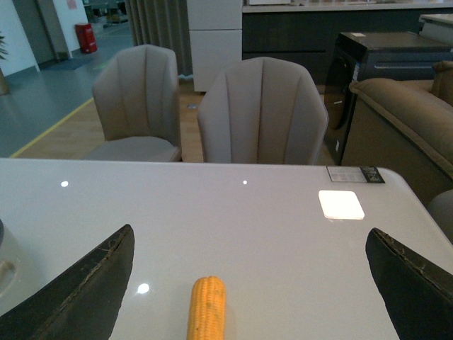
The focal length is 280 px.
Estimate the gripper-frame move that brings the fingertips to the corn located at <207, 312>. Round it.
3 cm to the left / 27 cm down / 15 cm forward
